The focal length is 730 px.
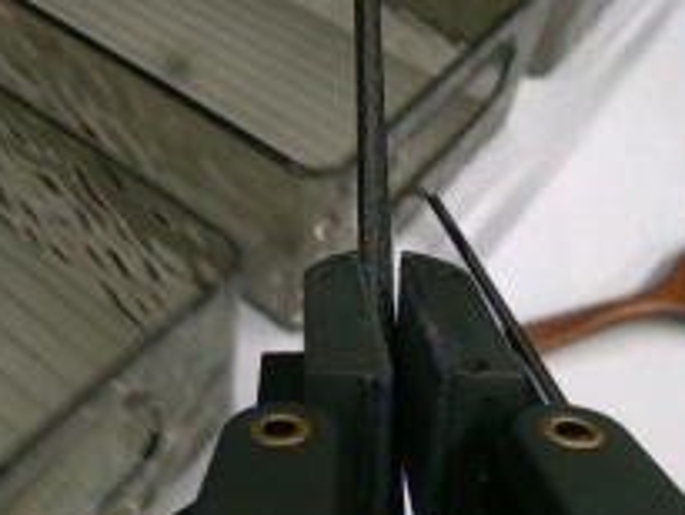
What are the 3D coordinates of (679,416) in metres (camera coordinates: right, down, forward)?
(0.111, 0.053, 0.242)

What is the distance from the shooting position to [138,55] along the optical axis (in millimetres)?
327

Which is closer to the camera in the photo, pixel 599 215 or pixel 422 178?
pixel 422 178

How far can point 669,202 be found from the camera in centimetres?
30.3

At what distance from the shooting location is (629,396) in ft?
0.803

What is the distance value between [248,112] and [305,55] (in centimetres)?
4.7

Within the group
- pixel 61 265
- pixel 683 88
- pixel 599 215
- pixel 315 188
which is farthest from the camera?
pixel 683 88

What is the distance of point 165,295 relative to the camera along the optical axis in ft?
0.682

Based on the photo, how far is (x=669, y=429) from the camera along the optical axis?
0.239 m

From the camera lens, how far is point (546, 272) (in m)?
0.274

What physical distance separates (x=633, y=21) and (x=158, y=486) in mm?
330

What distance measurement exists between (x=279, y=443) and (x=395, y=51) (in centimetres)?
29.7

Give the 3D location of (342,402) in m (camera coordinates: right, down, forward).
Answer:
(0.000, 0.016, 0.077)

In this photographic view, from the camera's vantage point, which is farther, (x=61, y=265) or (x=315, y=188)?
(x=61, y=265)

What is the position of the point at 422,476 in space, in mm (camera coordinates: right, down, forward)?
(9, 24, 81)

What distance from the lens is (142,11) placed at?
0.347m

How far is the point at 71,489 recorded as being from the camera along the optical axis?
0.154 meters

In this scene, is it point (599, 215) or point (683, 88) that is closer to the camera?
point (599, 215)

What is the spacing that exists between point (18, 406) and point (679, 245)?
9.73 inches

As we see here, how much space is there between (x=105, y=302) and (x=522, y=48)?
0.174 metres

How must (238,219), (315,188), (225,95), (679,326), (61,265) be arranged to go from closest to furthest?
1. (315,188)
2. (238,219)
3. (61,265)
4. (679,326)
5. (225,95)

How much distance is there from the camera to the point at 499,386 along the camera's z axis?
77 millimetres
